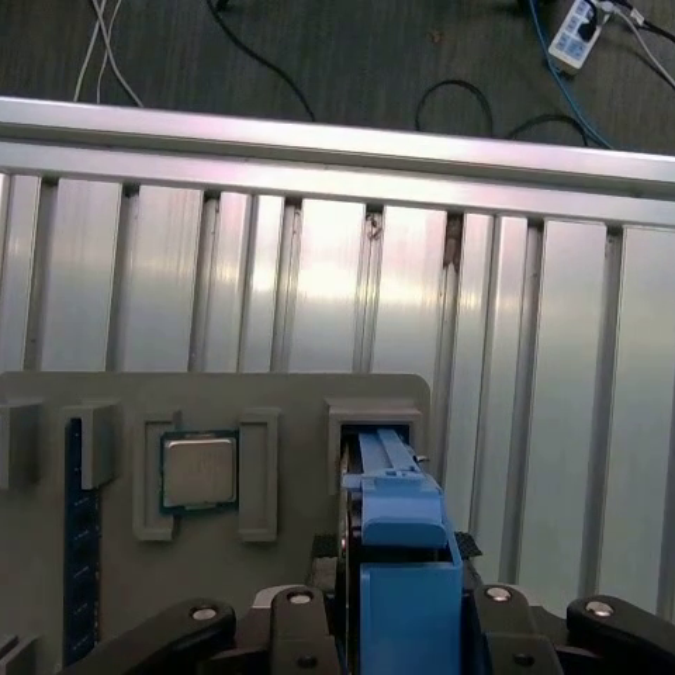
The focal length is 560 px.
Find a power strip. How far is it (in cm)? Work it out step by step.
Pixel: (571, 48)
Opposite edges: (561, 27), (593, 45)
Span in the image = √((593 - 561)² + (45 - 27)²) = 37 px
True span ≈ 7.4 cm
Distance from the camera = focal length × true span / span in the image = 560 × 7.4 / 37 = 112.0 cm
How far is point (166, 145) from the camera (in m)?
0.279
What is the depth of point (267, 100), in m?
1.116
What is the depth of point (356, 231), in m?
0.275
